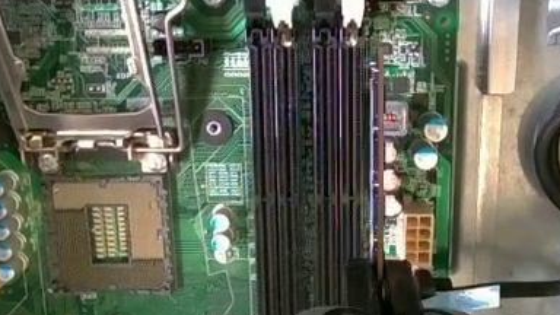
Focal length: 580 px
In reality, the CPU socket is 42 millimetres wide.
In this image, the depth of the CPU socket is roughly 199 millimetres.
The distance from the camera to the green motherboard comes out to 199 millimetres.
